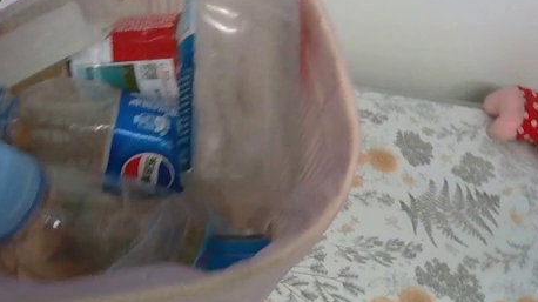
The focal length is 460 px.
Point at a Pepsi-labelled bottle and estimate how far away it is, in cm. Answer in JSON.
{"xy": [129, 143], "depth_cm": 23.5}
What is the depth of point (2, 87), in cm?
23.8
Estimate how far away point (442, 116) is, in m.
0.690
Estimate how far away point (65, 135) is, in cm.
22.8
